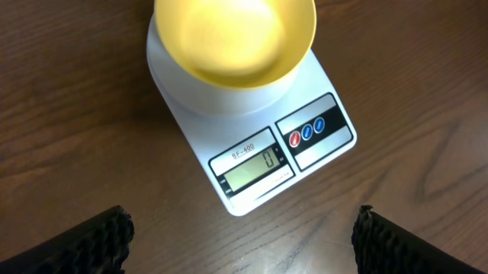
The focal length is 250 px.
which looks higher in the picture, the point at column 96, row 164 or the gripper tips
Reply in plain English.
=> In the picture, the point at column 96, row 164 appears higher than the gripper tips.
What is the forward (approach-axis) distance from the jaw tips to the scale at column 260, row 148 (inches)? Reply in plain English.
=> I'd say 5.3 inches.
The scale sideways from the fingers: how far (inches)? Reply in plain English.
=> For the scale: 0.6 inches to the right.
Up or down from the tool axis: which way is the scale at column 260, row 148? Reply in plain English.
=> It's down in the gripper's frame.
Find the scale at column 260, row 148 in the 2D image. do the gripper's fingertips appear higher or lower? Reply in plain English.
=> In the 2D image, the gripper's fingertips appear lower than the scale at column 260, row 148.
